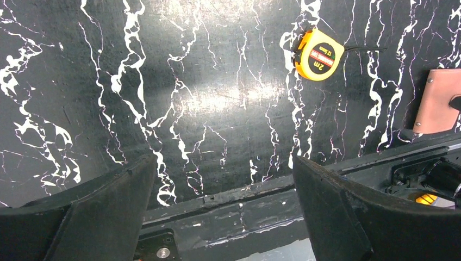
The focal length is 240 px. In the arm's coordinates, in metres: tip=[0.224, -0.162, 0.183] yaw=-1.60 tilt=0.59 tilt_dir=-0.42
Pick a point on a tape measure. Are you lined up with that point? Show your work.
Tape measure: at (319, 53)
Spot straight below the gripper: (191, 104)
Error right in the picture ≈ 0.162 m
Error up in the picture ≈ 0.065 m
Picture right, in the arm's axes = (cos(yaw), sin(yaw)) = (cos(-1.60), sin(-1.60)) = (-0.029, -1.000)
Picture up, in the arm's axes = (-sin(yaw), cos(yaw)) = (1.000, -0.029)
Move = error right * picture right + error up * picture up = 0.162 * (-0.029, -1.000) + 0.065 * (1.000, -0.029) = (0.060, -0.164) m
Target = tip + move = (0.224, -0.162) + (0.060, -0.164) = (0.284, -0.326) m
Distance to move = sqrt(0.060^2 + (-0.164)^2) = 0.175 m
Lined up (within 0.02 m)? 0.175 >= 0.02, so no
